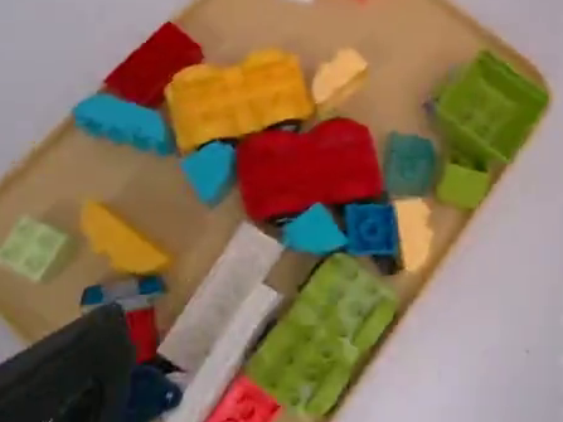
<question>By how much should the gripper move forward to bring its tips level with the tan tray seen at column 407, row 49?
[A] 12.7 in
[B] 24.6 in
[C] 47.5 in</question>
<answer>[A]</answer>
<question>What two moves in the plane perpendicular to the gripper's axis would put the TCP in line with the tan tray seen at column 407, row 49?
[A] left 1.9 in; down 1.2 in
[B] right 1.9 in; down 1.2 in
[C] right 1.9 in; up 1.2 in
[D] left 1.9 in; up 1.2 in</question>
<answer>[B]</answer>
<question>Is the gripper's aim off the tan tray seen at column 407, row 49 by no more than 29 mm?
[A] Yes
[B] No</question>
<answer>[B]</answer>
